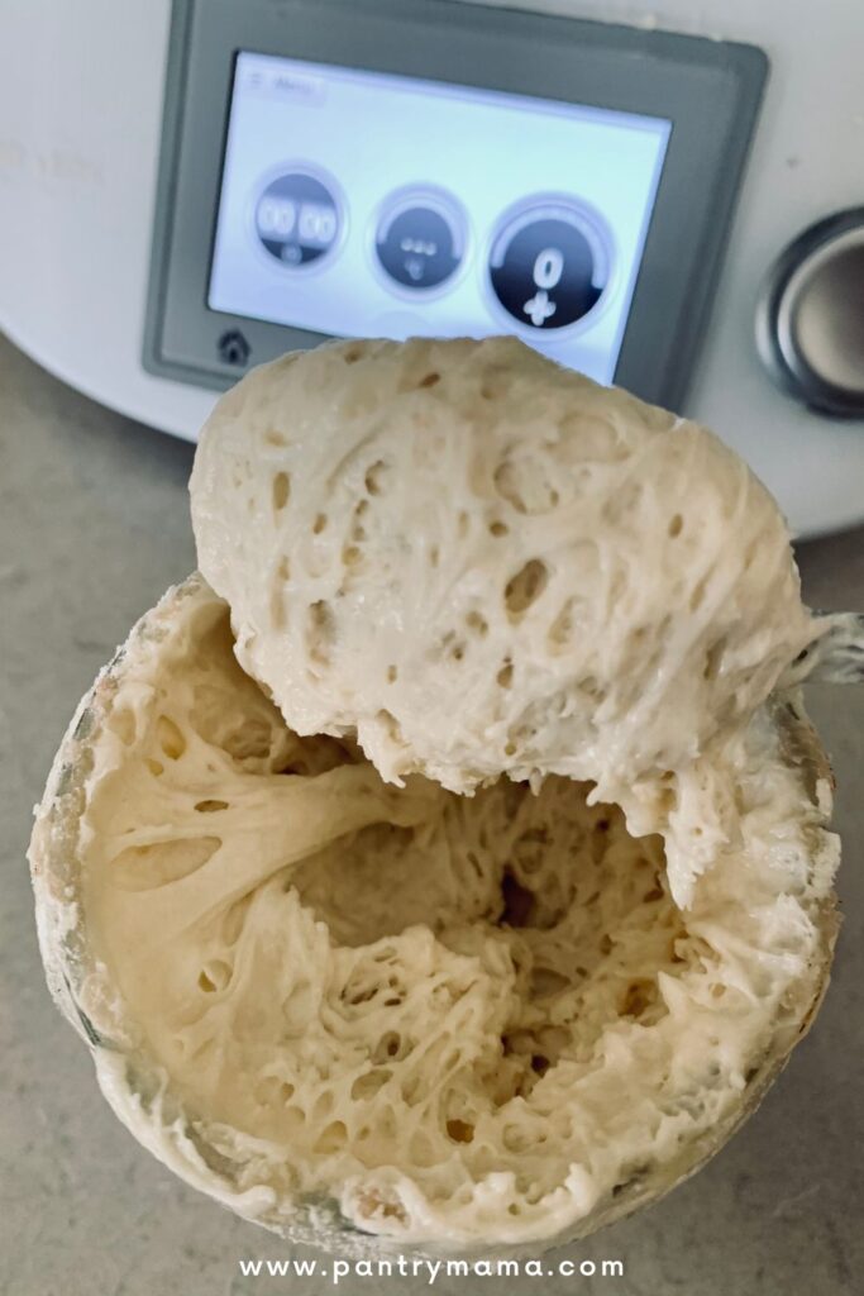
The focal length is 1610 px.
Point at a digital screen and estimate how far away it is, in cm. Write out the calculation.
Position in the image: (433, 209)
Edge pixels: (223, 181), (643, 236)
Apparent size = sqrt((643 - 223)^2 + (236 - 181)^2) = 424 px
Real size ≈ 9.2 cm
Depth = focal length * real size / apparent size = 1610 * 9.2 / 424 = 34.9 cm
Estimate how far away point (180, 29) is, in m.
0.354
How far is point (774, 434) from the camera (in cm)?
35.6
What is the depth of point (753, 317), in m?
0.349
